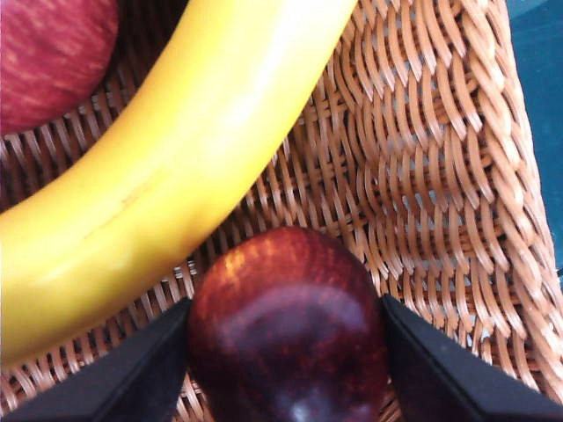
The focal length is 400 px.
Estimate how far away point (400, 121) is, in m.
0.131
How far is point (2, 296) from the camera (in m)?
0.093
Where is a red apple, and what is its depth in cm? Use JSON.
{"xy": [286, 338], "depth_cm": 9.3}
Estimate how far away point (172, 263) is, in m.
0.117
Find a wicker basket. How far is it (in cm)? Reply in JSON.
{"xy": [405, 160], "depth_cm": 13.4}
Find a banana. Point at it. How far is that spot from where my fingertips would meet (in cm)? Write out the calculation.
Where the fingertips would meet: pixel (291, 307), depth ≈ 12.3 cm
Banana: pixel (97, 236), depth ≈ 10.3 cm
Forward = object depth - fingertip depth = 10.3 - 12.3 = -2.0 cm
Right of the fingertips ≈ -5.0 cm
Down from the fingertips ≈ -2.3 cm
Distance = √(forward² + right² + down²) = √((-2.0)² + (-5.0)² + (-2.3)²) = 5.9 cm
